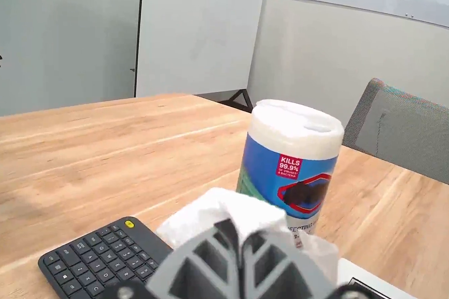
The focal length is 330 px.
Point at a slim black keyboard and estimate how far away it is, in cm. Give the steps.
Pixel: (124, 251)
Edges: (57, 294), (151, 230)
Apparent size = √((151 − 57)² + (294 − 230)²) = 114 px
Actual size ≈ 13.6 cm
Distance = focal length × actual size / apparent size = 330 × 13.6 / 114 = 39.4 cm
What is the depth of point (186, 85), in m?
2.491
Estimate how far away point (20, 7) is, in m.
1.631
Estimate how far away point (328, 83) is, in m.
2.710
